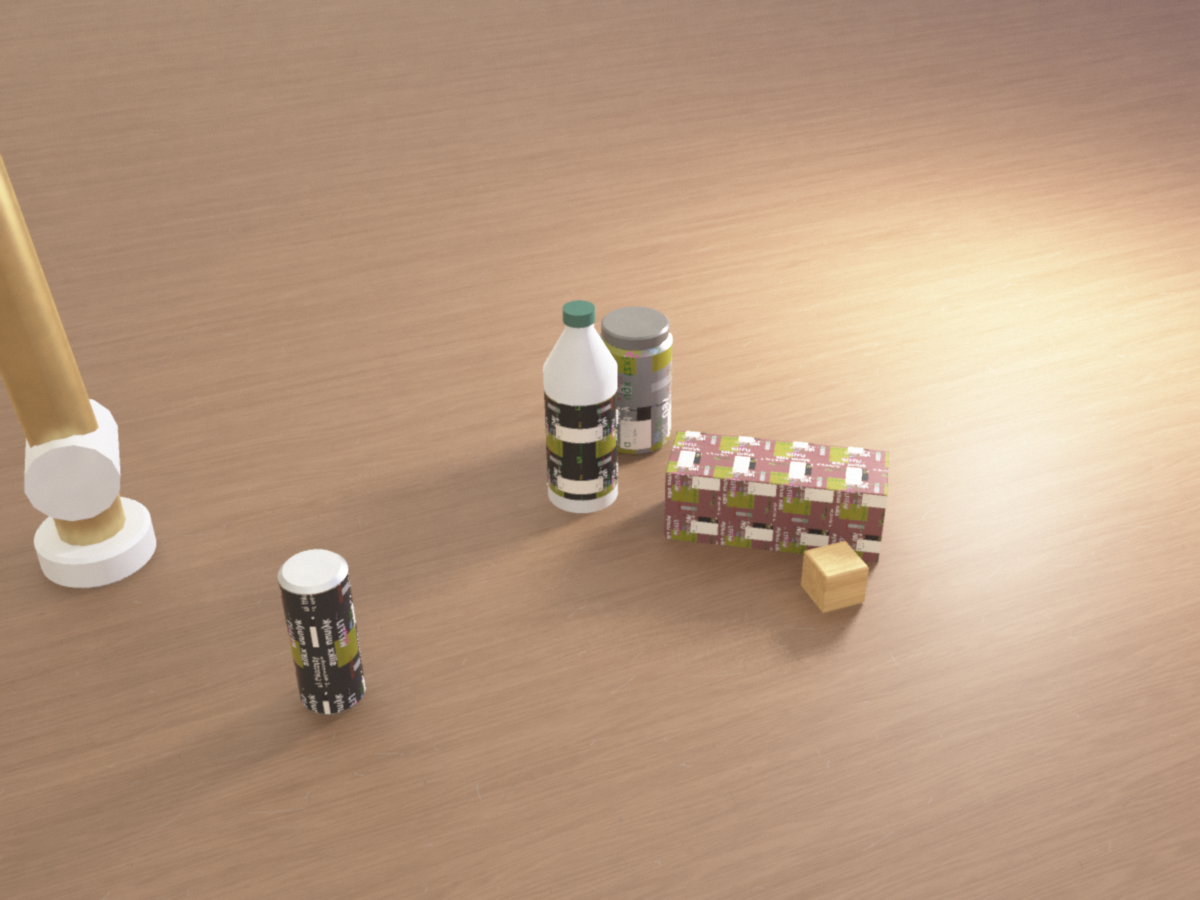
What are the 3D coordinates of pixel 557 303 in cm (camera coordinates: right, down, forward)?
(-5.3, -18.3, 165.6)

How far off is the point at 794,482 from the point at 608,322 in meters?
0.260

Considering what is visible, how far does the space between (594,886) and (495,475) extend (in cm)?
51.4

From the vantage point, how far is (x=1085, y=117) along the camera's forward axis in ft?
7.166

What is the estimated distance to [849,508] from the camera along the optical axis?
1.195m

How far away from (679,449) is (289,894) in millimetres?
533

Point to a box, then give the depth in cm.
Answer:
(775, 494), 120.2 cm

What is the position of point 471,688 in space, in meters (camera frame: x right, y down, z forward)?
(-0.106, 0.197, 1.092)

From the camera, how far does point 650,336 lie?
1.297 metres

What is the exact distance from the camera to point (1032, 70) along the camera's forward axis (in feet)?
7.829

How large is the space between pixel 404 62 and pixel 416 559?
4.892 feet

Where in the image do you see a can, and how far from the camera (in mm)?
[322, 631], 1015 mm

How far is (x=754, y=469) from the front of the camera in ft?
3.986

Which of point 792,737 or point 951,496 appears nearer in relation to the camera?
point 792,737

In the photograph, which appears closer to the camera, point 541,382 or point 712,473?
point 712,473

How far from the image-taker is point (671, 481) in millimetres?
1217

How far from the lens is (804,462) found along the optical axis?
1.223 metres

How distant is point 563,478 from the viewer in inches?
50.16

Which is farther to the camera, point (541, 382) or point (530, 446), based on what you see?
point (541, 382)
